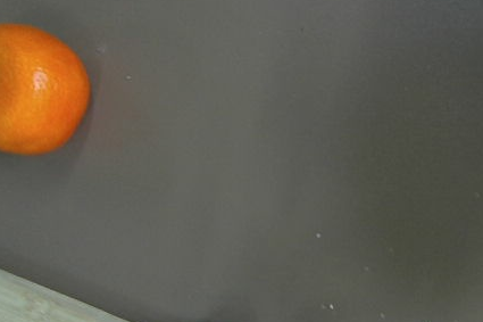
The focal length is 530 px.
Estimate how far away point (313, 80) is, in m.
0.294
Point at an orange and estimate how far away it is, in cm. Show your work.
Location: (18, 89)
Edge pixels: (18, 24), (18, 154)
Size in the image = 154 - 24 = 130 px
Real size ≈ 7.1 cm
Depth = focal length × real size / size in the image = 530 × 7.1 / 130 = 28.9 cm
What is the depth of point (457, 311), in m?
0.279
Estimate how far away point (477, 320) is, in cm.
27.6
